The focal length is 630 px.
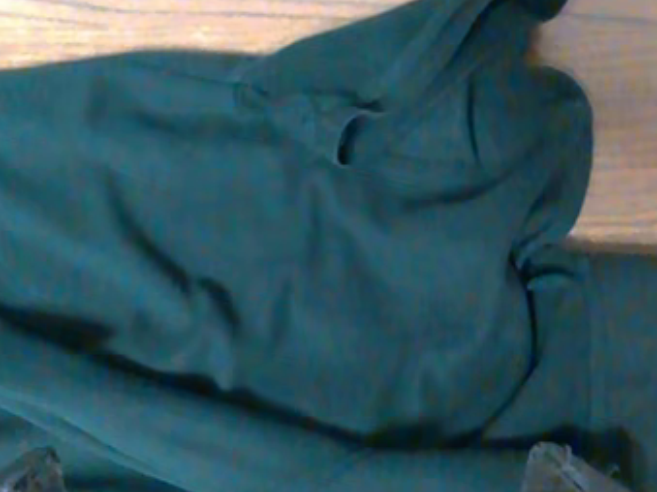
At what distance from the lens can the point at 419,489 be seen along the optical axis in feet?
0.963

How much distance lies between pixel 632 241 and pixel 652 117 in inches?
2.48

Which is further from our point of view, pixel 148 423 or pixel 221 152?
pixel 221 152

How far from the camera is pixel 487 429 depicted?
1.007ft

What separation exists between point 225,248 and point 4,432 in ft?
0.541

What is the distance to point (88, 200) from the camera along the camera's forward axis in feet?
1.188

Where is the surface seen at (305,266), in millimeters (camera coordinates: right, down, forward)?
(-13, 11, 335)

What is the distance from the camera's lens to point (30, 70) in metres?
0.382

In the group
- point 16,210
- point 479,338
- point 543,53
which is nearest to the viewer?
point 479,338

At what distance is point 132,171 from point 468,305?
20.2 centimetres

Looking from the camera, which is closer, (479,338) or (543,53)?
(479,338)

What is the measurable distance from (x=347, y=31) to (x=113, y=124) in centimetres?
14.6

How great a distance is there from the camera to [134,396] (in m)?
0.325

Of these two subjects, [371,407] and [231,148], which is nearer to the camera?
[371,407]

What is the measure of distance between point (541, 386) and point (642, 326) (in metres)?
0.055

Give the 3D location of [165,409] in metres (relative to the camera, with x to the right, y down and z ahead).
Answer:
(-0.085, 0.085, 0.320)

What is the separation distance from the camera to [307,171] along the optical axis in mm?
344

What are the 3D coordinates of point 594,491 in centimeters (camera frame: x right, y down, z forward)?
(3.2, 3.0, 7.7)

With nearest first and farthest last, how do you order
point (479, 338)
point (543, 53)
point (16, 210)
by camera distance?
point (479, 338) < point (543, 53) < point (16, 210)

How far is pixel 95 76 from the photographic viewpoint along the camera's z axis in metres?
0.374

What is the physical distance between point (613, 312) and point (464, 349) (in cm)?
7.2

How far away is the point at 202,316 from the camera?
1.112 ft

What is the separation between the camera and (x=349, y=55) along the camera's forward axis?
351 millimetres
